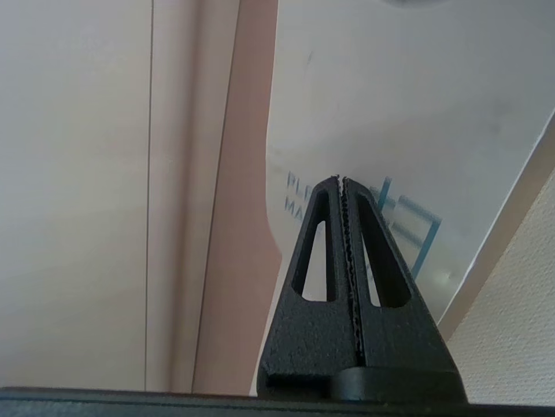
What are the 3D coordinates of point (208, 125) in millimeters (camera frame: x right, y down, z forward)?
(-94, -113, 519)

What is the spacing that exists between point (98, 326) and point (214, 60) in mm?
434

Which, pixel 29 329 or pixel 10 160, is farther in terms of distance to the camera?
pixel 29 329

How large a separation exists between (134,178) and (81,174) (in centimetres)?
6.1

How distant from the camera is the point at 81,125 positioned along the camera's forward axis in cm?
44.1

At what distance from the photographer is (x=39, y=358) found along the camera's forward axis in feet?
1.862

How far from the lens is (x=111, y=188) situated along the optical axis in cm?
49.6

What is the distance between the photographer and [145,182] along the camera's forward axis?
51.5 cm

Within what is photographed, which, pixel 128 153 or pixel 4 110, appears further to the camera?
pixel 128 153

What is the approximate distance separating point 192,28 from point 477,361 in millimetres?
447

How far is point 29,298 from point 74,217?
0.431 ft

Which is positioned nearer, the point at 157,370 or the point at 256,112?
the point at 256,112

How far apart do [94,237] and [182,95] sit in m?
0.223

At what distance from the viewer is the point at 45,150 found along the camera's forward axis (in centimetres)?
43.6

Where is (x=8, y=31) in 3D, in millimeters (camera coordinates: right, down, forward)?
(-254, -167, 371)

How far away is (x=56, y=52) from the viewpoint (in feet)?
1.301

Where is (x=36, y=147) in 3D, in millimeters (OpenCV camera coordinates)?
(-266, -67, 431)

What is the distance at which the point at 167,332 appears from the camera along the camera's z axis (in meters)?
0.676

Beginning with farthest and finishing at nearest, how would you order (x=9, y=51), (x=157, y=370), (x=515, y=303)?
(x=157, y=370)
(x=9, y=51)
(x=515, y=303)

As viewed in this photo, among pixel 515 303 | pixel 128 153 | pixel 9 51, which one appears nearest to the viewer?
pixel 515 303

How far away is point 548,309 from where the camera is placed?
114 mm

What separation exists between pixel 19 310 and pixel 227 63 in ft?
1.393

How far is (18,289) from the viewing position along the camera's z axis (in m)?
0.501
